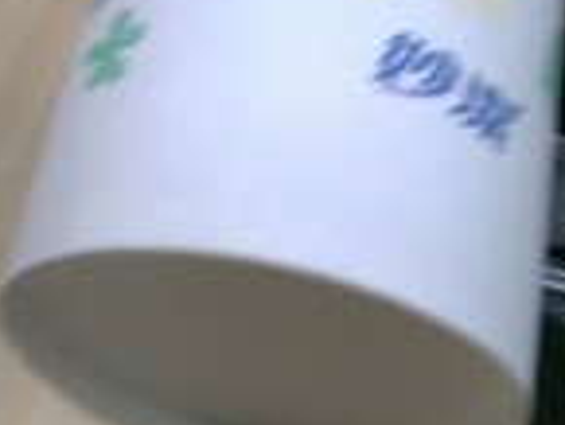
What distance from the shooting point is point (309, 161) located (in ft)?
0.234

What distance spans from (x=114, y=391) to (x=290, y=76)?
43mm

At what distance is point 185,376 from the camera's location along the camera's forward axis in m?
0.089

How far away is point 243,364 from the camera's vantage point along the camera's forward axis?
0.276 ft

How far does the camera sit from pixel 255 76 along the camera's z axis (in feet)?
0.244

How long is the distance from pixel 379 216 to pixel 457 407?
2.4 cm

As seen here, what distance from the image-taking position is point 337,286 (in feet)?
0.226

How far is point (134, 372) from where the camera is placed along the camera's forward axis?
0.091m

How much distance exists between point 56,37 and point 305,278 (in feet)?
1.006

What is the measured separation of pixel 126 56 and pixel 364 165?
2.5 cm

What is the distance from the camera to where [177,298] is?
2.94 inches

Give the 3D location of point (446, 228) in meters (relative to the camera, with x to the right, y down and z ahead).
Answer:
(0.013, 0.001, 0.074)

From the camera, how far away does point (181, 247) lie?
68 millimetres

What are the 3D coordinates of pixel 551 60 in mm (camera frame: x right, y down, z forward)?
(25, -15, 91)

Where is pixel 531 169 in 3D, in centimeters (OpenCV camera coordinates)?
(2.2, -0.4, 8.5)

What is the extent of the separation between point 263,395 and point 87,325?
0.021m

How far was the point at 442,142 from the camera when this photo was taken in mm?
76
